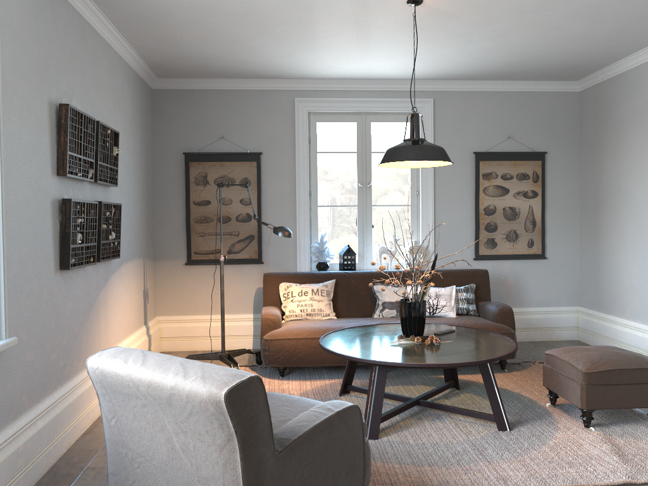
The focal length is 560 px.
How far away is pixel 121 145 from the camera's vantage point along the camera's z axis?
14.9 ft

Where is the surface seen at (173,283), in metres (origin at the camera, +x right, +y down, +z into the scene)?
(-1.53, 0.45, 5.71)

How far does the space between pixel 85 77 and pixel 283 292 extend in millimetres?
2389

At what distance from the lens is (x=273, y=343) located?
4500 mm

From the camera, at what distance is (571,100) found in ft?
19.6

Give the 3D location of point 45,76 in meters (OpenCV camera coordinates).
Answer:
(-1.53, -0.89, 3.08)

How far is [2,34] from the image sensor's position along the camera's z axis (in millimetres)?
2616

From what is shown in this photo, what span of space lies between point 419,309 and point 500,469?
113cm

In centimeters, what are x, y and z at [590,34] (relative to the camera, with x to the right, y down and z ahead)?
(209, -161, 441)

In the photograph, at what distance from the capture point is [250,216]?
5.71 meters

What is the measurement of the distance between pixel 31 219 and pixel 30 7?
1095 millimetres

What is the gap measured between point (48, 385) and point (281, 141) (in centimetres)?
341

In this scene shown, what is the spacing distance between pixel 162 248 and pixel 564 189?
425 centimetres

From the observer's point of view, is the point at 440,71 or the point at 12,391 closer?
the point at 12,391

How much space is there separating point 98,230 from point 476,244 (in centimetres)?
378

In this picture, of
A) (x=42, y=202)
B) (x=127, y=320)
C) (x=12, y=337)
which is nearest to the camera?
(x=12, y=337)

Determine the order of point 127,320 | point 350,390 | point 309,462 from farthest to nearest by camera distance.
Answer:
point 127,320
point 350,390
point 309,462

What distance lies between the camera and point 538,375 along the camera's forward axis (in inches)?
181

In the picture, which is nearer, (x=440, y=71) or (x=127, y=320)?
(x=127, y=320)

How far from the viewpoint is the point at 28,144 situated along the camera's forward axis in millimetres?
2862

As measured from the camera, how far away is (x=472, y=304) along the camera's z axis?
512 cm

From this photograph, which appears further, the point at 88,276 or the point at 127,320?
the point at 127,320

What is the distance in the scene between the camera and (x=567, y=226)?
6002mm
